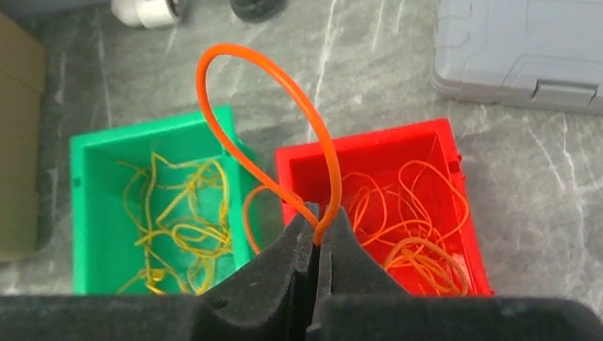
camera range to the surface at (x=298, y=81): 42 centimetres
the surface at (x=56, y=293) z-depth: 42 centimetres
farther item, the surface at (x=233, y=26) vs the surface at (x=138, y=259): The surface at (x=233, y=26)
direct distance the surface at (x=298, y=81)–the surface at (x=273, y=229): 13 centimetres
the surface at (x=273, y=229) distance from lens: 40 centimetres
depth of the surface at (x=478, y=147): 38 centimetres
